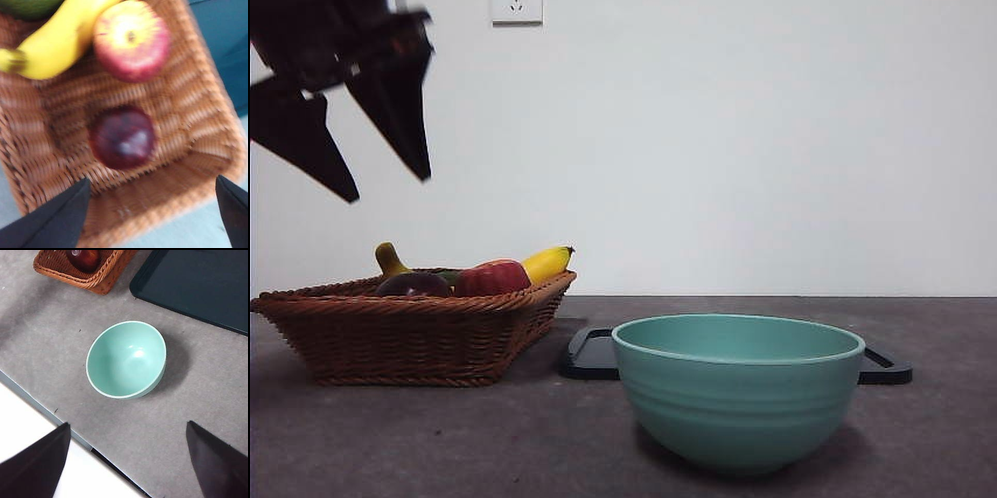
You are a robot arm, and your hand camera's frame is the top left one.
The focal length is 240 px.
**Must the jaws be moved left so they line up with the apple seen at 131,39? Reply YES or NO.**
YES

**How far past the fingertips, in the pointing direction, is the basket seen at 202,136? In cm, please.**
12.4 cm

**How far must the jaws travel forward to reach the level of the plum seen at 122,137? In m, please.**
0.070 m

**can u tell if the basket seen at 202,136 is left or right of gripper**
Right

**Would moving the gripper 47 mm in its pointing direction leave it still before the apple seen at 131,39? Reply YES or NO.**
YES

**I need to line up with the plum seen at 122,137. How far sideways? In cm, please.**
Left: 2.6 cm

